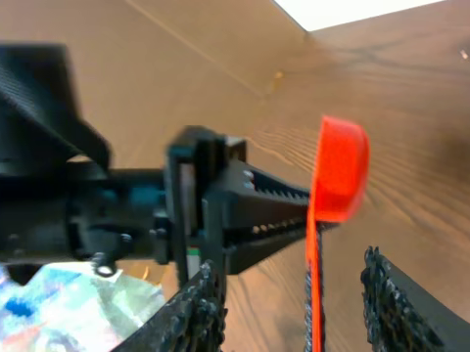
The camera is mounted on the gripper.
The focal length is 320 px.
Before approaching the scoop located at (x=340, y=174), how far must I move horizontally and vertically to be lined up, in cm? 3.0 to the right, then 0.3 up
